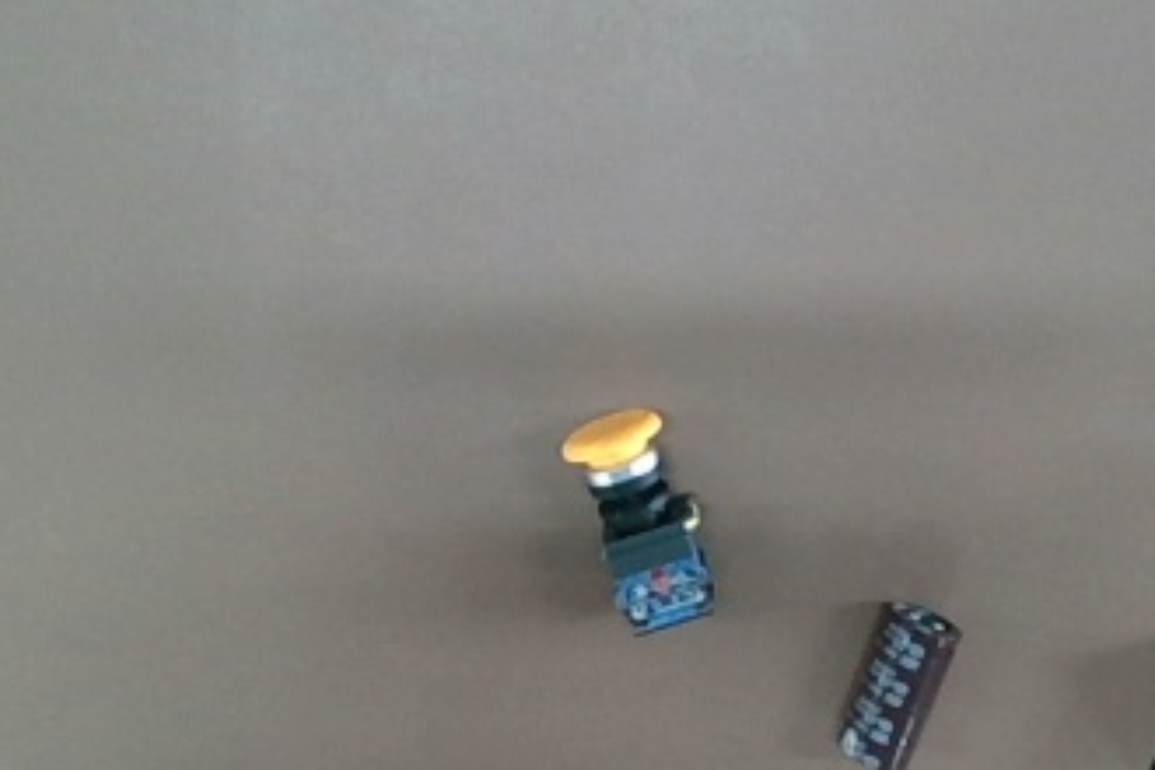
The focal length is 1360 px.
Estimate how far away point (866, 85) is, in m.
0.50
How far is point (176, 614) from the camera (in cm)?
54.1
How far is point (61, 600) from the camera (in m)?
0.54
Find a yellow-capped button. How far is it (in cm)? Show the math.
Position in the image: (614, 439)
Edge pixels: (561, 454), (660, 429)
Apparent span = √((660 − 561)² + (454 − 429)²) = 102 px
True span ≈ 3.9 cm
Distance = focal length × true span / apparent span = 1360 × 3.9 / 102 = 52.0 cm
